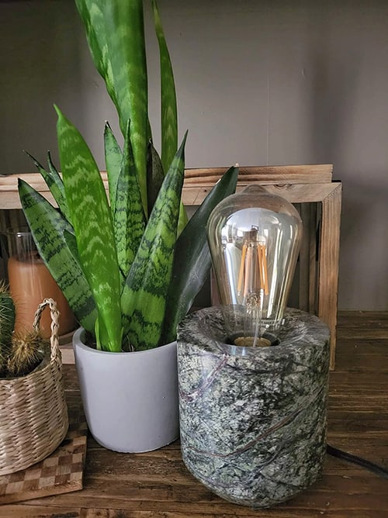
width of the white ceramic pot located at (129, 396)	11.4 cm.
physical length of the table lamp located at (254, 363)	22.6 cm.
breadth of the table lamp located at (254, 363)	10.5 cm.
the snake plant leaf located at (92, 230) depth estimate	50.2 cm.
